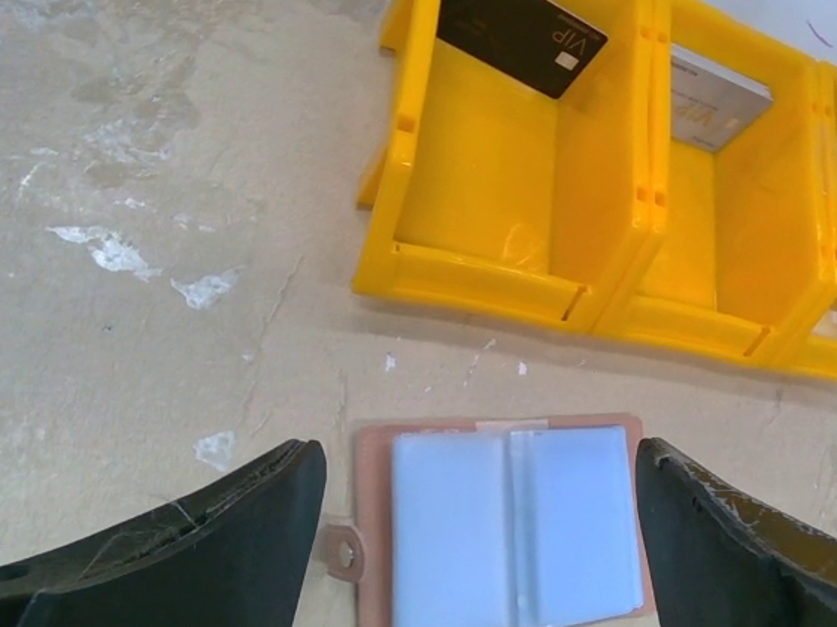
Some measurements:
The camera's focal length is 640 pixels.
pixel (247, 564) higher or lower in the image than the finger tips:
lower
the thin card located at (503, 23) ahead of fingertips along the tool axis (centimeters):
26.9
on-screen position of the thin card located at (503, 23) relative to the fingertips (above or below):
above
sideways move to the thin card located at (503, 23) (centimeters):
right: 0.4
